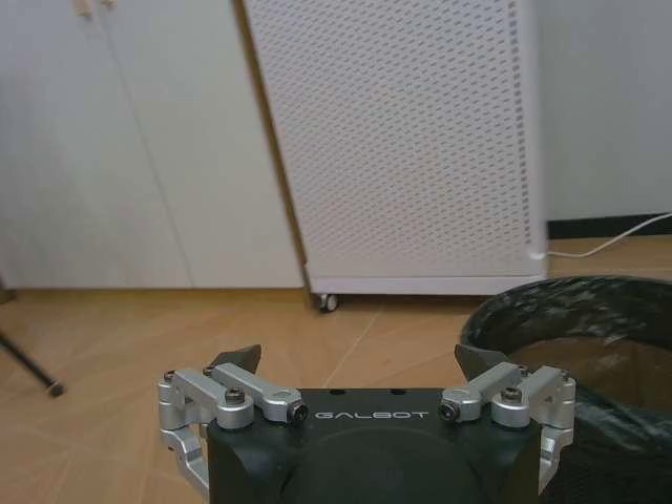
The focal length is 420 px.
closer one (the surface at (512, 307), the surface at (79, 354)) - the surface at (512, 307)
lens-to-surface at (149, 352) distance - 42.4 inches
distance from the surface at (77, 133) to the surface at (285, 177) - 28.1 inches
measured depth of the surface at (74, 170) - 51.2 inches
camera proximity the surface at (77, 133) vs the surface at (285, 177) - the surface at (285, 177)
dist the surface at (149, 352) to the surface at (155, 348) - 0.9 inches
the surface at (155, 348) depth from viewpoint - 43.2 inches
